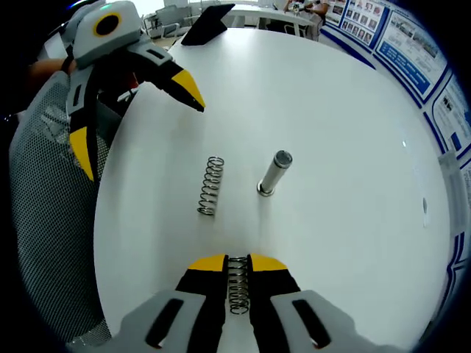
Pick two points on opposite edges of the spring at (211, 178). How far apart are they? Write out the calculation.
Actual size: about 5.7 cm
Opposite edges: (205, 214), (216, 156)
Apparent size = sqrt((216 - 205)^2 + (214 - 156)^2) = 59 px
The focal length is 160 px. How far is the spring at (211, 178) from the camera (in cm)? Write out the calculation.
Distance from the camera = focal length * actual size / apparent size = 160 * 5.7 / 59 = 15.5 cm
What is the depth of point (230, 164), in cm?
15.1
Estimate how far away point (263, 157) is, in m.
0.155
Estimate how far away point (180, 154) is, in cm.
15.3
